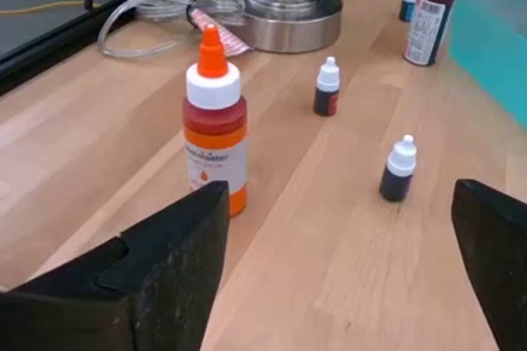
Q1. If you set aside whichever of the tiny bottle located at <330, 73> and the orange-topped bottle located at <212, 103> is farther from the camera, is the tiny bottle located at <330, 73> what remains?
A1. No

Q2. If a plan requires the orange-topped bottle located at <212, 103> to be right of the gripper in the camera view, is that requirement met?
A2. No

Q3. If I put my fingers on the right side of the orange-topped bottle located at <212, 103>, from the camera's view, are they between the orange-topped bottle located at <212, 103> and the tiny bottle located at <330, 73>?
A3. Yes

